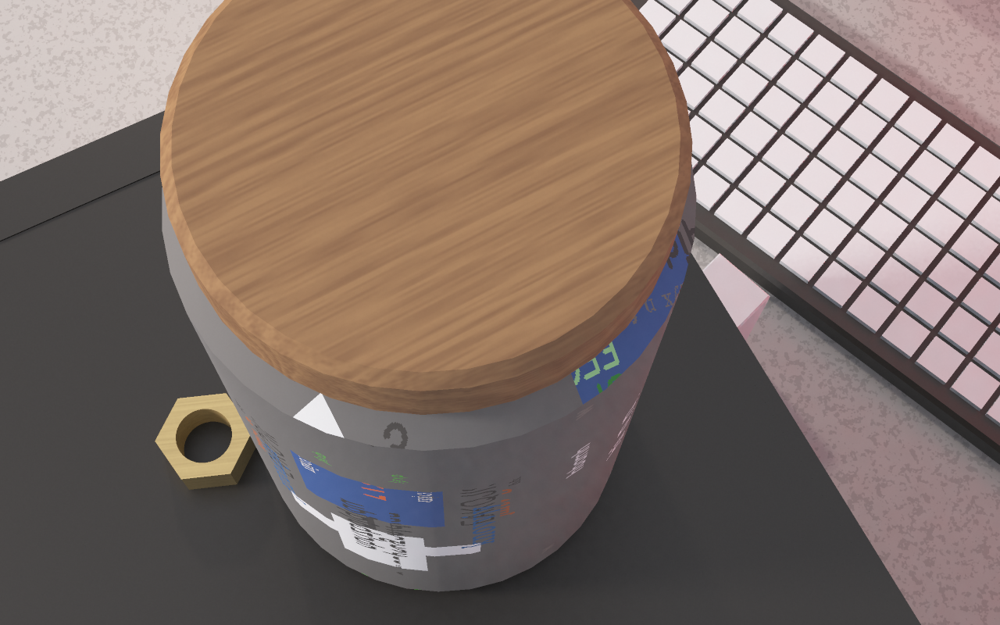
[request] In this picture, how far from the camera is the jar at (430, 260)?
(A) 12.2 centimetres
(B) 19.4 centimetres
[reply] B
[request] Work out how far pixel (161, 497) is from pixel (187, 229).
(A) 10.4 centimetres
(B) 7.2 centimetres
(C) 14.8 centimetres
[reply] C
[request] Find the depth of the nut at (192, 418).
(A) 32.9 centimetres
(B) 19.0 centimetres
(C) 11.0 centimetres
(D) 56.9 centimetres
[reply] A
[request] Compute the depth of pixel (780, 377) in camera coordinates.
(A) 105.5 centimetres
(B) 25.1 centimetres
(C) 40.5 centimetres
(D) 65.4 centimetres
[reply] D
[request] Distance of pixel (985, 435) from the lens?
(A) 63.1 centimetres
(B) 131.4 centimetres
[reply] A
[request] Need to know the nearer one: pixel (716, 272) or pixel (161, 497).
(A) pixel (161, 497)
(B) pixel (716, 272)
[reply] A
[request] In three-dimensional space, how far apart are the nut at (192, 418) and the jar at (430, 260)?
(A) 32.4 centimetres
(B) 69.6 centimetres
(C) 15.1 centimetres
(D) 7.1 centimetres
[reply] C
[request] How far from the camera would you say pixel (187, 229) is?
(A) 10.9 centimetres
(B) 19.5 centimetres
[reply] B
